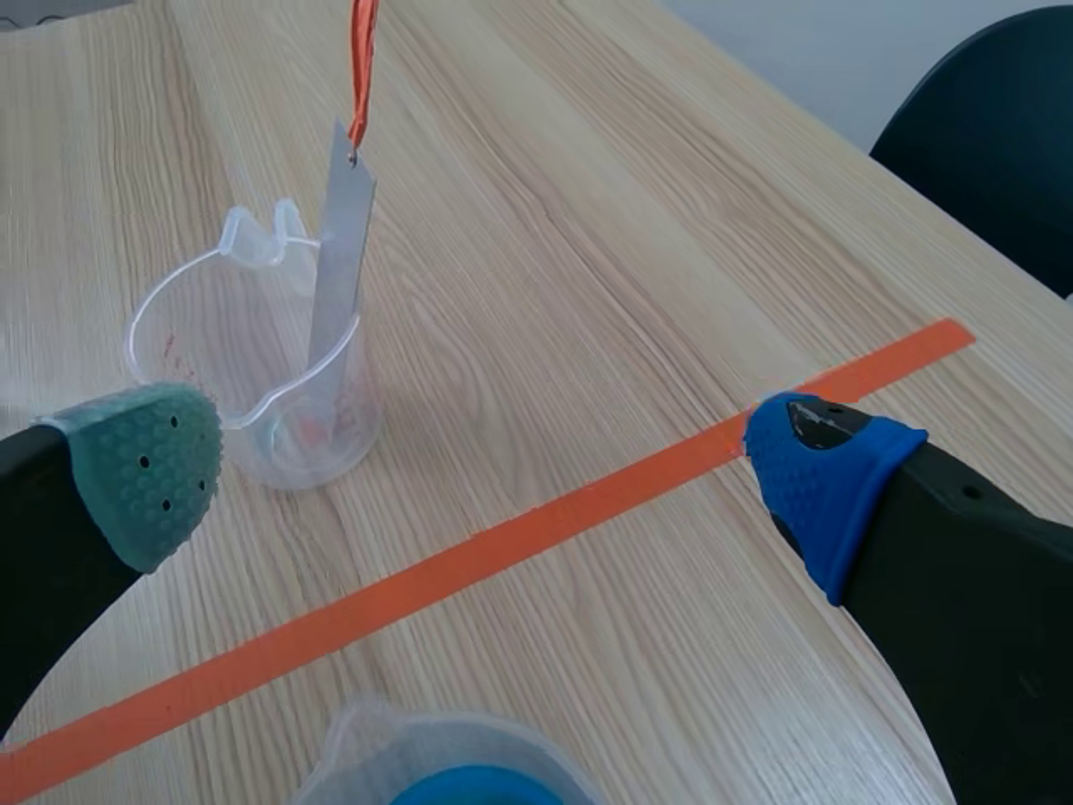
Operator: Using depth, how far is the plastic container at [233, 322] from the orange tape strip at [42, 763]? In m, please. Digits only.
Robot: 0.191
